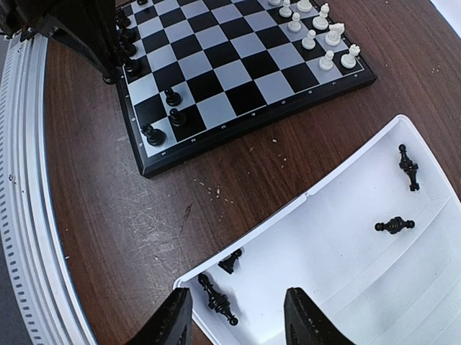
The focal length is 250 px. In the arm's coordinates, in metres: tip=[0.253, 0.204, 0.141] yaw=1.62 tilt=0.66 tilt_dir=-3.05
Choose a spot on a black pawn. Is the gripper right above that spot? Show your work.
Black pawn: at (218, 301)
Going straight down, the gripper lands at: (243, 263)
Error right in the picture ~ -0.022 m
Error up in the picture ~ -0.034 m
Picture right, in the arm's axes = (cos(yaw), sin(yaw)) = (cos(1.62), sin(1.62)) = (-0.049, 0.999)
Picture up, in the arm's axes = (-sin(yaw), cos(yaw)) = (-0.999, -0.049)
Move = error right * picture right + error up * picture up = -0.022 * (-0.049, 0.999) + (-0.034) * (-0.999, -0.049) = (0.035, -0.020) m
Goal = tip + move = (0.253, 0.204) + (0.035, -0.020) = (0.288, 0.184) m
Length of the move = sqrt(0.035**2 + (-0.020)**2) = 0.040 m
Lined up (within 0.02 m)? 0.040 >= 0.02, so no
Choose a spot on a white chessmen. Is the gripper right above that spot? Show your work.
White chessmen: at (348, 59)
Going straight down, the gripper lands at: (243, 263)
Error right in the picture ~ 0.123 m
Error up in the picture ~ 0.204 m
Picture right, in the arm's axes = (cos(yaw), sin(yaw)) = (cos(1.62), sin(1.62)) = (-0.049, 0.999)
Picture up, in the arm's axes = (-sin(yaw), cos(yaw)) = (-0.999, -0.049)
Move = error right * picture right + error up * picture up = 0.123 * (-0.049, 0.999) + 0.204 * (-0.999, -0.049) = (-0.210, 0.113) m
Goal = tip + move = (0.253, 0.204) + (-0.210, 0.113) = (0.043, 0.317) m
Length of the move = sqrt((-0.210)**2 + 0.113**2) = 0.238 m
Lined up (within 0.02 m)? 0.238 >= 0.02, so no
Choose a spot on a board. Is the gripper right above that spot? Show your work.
Board: at (242, 72)
Going straight down, the gripper lands at: (243, 263)
Error right in the picture ~ 0.004 m
Error up in the picture ~ 0.191 m
Picture right, in the arm's axes = (cos(yaw), sin(yaw)) = (cos(1.62), sin(1.62)) = (-0.049, 0.999)
Picture up, in the arm's axes = (-sin(yaw), cos(yaw)) = (-0.999, -0.049)
Move = error right * picture right + error up * picture up = 0.004 * (-0.049, 0.999) + 0.191 * (-0.999, -0.049) = (-0.191, -0.005) m
Goal = tip + move = (0.253, 0.204) + (-0.191, -0.005) = (0.062, 0.199) m
Length of the move = sqrt((-0.191)**2 + (-0.005)**2) = 0.191 m
Lined up (within 0.02 m)? 0.191 >= 0.02, so no
